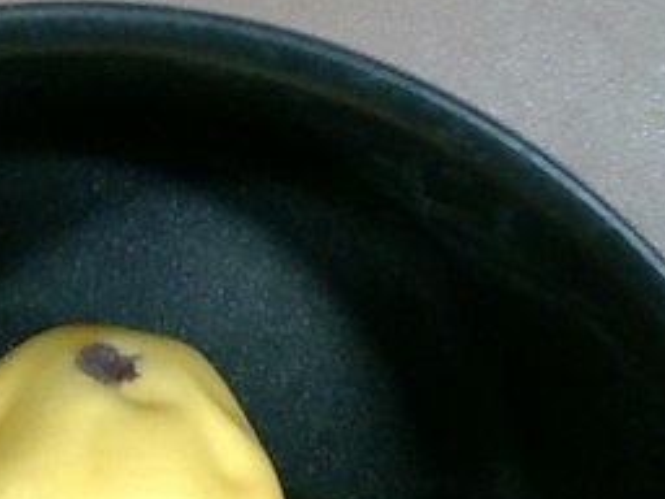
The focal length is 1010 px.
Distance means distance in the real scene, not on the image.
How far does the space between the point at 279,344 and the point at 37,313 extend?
0.146 ft

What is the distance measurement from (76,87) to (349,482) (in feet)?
0.307

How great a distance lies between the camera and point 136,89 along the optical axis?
137 mm

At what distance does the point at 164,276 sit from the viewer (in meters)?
0.182

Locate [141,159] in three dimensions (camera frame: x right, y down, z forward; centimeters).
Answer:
(-3.4, -1.6, 17.7)

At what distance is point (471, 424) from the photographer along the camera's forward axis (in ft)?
0.616

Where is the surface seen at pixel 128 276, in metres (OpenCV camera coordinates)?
(-0.037, 0.005, 0.181)

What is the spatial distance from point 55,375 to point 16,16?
0.190 ft

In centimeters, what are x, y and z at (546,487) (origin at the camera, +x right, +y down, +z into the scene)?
(3.5, 4.0, 18.0)

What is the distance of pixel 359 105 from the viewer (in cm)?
10.1

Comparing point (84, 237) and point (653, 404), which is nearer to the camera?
point (653, 404)

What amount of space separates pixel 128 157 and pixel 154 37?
8.1cm

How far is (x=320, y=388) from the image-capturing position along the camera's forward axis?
18.7cm

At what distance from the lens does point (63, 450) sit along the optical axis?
12.9 cm

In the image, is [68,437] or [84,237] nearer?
[68,437]

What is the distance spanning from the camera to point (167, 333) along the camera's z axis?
183 mm

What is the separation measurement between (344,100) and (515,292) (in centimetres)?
6.8

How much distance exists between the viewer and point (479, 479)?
0.189m

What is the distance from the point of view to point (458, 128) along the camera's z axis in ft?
0.324
